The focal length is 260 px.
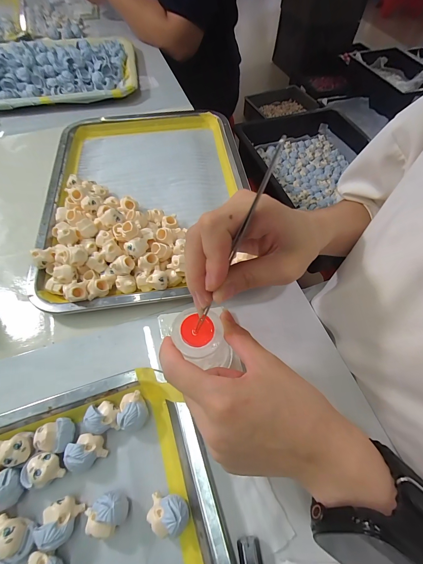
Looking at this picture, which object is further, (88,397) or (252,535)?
(88,397)

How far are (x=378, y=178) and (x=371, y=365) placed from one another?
6.79 inches

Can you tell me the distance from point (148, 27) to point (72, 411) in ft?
2.65

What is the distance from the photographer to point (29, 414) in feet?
0.71

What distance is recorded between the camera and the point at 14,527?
0.577 ft

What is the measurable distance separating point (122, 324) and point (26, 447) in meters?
0.12

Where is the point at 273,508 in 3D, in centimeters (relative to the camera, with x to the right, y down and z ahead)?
(4.7, 17.0, 19.9)

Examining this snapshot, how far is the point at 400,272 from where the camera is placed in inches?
6.86

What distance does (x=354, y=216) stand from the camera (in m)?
0.26

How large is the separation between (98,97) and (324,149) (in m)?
0.57

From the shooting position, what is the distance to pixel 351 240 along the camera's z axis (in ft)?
0.87

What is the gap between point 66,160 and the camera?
1.313 ft

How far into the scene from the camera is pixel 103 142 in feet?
1.46

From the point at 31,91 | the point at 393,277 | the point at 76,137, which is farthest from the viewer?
the point at 31,91

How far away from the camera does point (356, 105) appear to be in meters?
1.24

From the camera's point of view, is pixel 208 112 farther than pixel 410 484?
Yes

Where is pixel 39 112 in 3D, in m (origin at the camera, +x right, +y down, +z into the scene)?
(-0.333, -0.328, 0.512)

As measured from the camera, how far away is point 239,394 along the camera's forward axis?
0.15m

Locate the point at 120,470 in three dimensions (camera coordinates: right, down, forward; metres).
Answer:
(-0.072, 0.149, 0.209)

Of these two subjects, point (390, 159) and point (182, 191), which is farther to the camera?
point (182, 191)

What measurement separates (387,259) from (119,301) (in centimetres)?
23.6

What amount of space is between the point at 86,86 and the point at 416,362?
2.224 feet

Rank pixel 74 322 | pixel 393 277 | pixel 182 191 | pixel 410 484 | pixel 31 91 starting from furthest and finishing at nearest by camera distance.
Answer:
1. pixel 31 91
2. pixel 182 191
3. pixel 74 322
4. pixel 393 277
5. pixel 410 484
